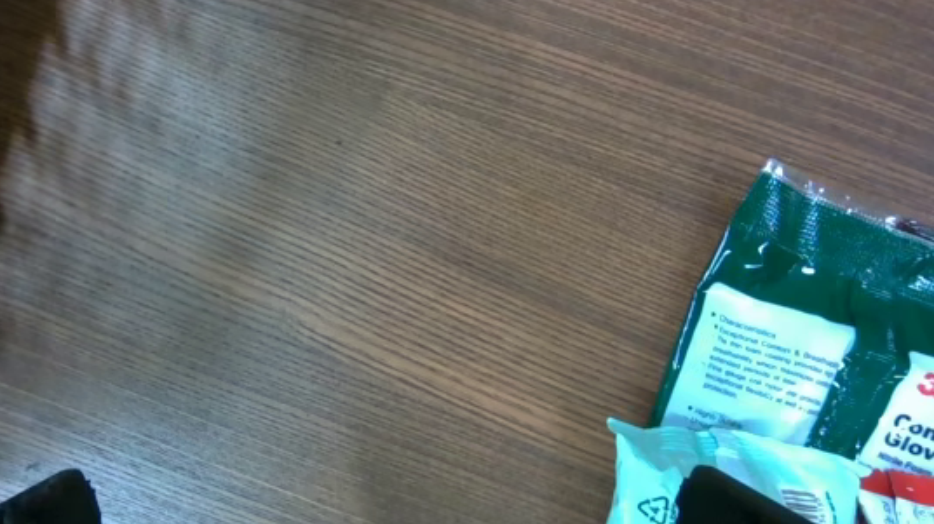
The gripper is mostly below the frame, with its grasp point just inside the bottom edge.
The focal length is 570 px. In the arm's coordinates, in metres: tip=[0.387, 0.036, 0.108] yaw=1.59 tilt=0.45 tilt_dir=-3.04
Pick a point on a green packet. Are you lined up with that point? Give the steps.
Green packet: at (805, 368)
Where the gripper would land: (401, 390)
Error right in the image: about 0.144 m
Error up in the image: about 0.011 m
Image right, in the arm's axes = (cos(yaw), sin(yaw)) = (cos(1.59), sin(1.59)) = (-0.019, 1.000)
Image up, in the arm's axes = (-sin(yaw), cos(yaw)) = (-1.000, -0.019)
Move = error right * image right + error up * image up = 0.144 * (-0.019, 1.000) + 0.011 * (-1.000, -0.019) = (-0.014, 0.144) m
New position = tip + move = (0.387, 0.036) + (-0.014, 0.144) = (0.373, 0.180) m
Length of the move = sqrt((-0.014)^2 + 0.144^2) = 0.145 m
Lined up (within 0.02 m)? 0.145 >= 0.02, so no
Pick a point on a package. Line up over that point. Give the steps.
Package: at (805, 477)
Where the gripper would land: (401, 390)
Error right in the image: about 0.135 m
Error up in the image: about -0.023 m
Image right, in the arm's axes = (cos(yaw), sin(yaw)) = (cos(1.59), sin(1.59)) = (-0.019, 1.000)
Image up, in the arm's axes = (-sin(yaw), cos(yaw)) = (-1.000, -0.019)
Move = error right * image right + error up * image up = 0.135 * (-0.019, 1.000) + (-0.023) * (-1.000, -0.019) = (0.020, 0.135) m
New position = tip + move = (0.387, 0.036) + (0.020, 0.135) = (0.407, 0.171) m
Length of the move = sqrt(0.020^2 + 0.135^2) = 0.136 m
Lined up already (within 0.02 m)? 0.136 >= 0.02, so no
